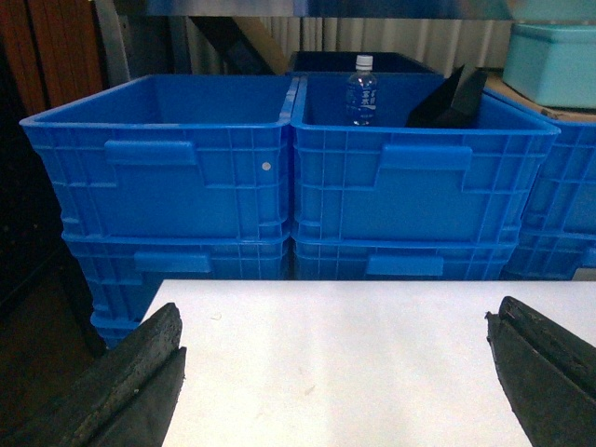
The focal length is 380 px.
[INFO] the crate at (166, 155) depth estimate: 16.8 in
[INFO] required lateral move for the crate at (166, 155): Left
